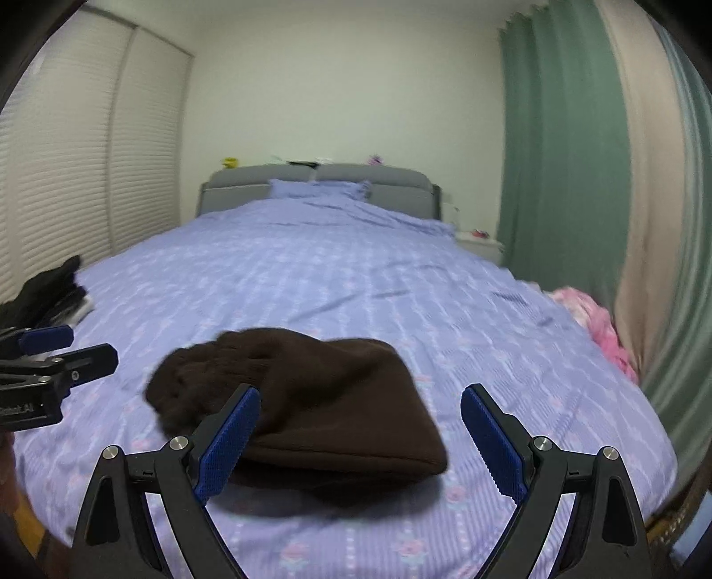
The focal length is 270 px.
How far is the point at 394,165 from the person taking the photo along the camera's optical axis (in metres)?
2.034

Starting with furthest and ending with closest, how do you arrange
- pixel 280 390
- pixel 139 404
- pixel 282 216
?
pixel 282 216, pixel 139 404, pixel 280 390

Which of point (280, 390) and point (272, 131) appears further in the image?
point (272, 131)

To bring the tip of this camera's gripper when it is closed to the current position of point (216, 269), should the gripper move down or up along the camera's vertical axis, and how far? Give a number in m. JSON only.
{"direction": "up", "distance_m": 0.141}

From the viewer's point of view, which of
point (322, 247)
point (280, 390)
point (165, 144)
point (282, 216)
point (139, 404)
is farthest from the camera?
point (165, 144)

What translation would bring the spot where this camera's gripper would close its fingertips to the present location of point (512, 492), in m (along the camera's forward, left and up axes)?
(-0.071, -0.045, -0.019)

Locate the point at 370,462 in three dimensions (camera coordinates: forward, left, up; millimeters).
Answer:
(196, -10, -126)

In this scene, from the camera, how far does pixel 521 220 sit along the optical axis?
5.561 ft

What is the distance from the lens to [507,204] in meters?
1.882

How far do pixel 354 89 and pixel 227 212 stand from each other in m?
1.466

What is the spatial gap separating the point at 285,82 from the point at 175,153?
118.1 cm

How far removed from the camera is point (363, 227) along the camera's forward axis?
54.83 inches

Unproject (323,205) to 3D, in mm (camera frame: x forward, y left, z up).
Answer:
(1564, 212, 607)

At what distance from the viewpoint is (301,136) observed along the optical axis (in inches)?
75.75

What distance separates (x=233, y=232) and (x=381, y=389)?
1.143m

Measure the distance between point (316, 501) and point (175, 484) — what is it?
21.1cm

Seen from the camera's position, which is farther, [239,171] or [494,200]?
[494,200]

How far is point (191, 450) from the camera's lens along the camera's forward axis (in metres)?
0.064

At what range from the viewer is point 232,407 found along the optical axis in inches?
3.52

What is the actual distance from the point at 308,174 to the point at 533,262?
1.735 meters

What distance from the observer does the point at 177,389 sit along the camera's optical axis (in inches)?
9.78

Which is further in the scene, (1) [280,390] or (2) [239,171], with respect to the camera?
(2) [239,171]

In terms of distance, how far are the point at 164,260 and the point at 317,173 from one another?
4.701ft

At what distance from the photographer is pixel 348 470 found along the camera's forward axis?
19.6cm

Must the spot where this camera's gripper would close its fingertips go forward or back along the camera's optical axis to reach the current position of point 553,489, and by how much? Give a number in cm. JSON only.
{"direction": "back", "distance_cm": 8.3}

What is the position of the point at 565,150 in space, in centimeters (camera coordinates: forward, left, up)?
(108.9, -124.5, 93.3)

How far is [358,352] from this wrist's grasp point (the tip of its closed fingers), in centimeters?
16.0
